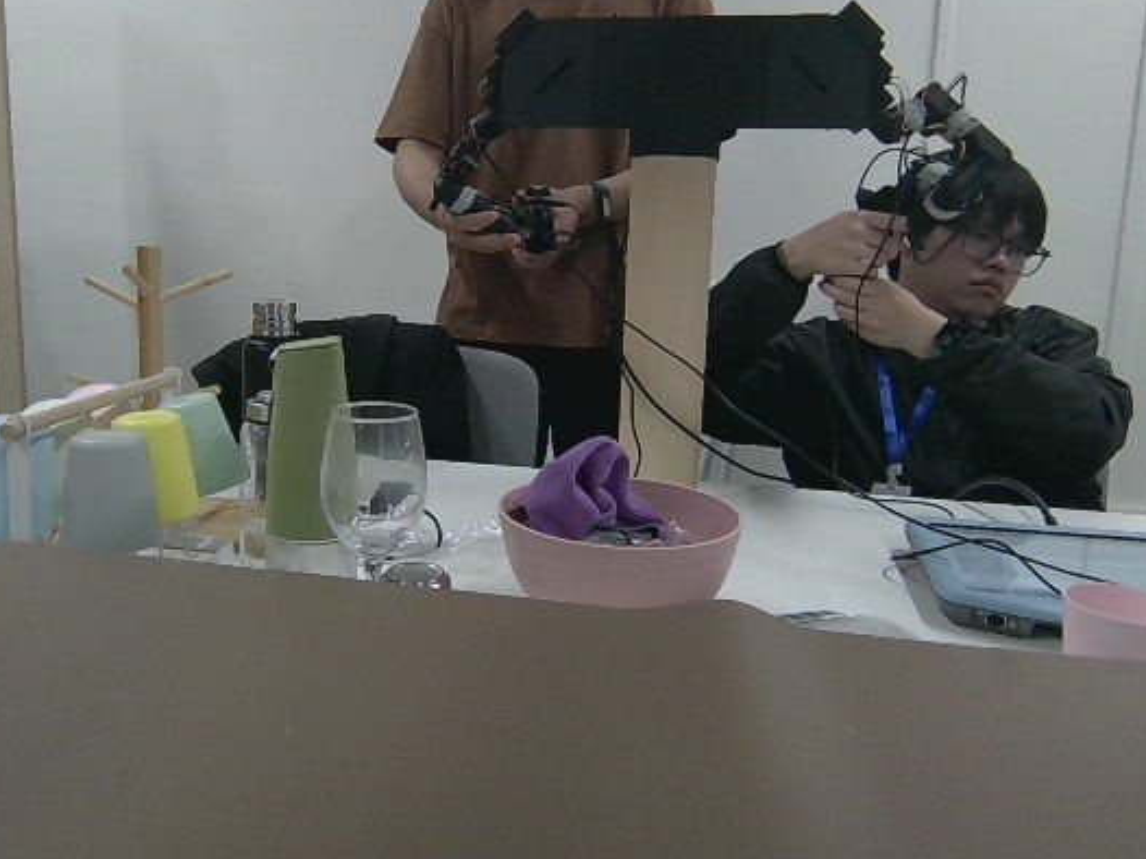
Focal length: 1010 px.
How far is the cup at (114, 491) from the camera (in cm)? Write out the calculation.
Real size: about 6.3 cm
Endpoints: (64, 491), (153, 491)
Apparent size = 153 - 64 = 89 px
Distance from the camera = focal length * real size / apparent size = 1010 * 6.3 / 89 = 71.5 cm
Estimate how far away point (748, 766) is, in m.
0.436
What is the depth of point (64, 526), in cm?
74.8
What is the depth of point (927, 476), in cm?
132.9
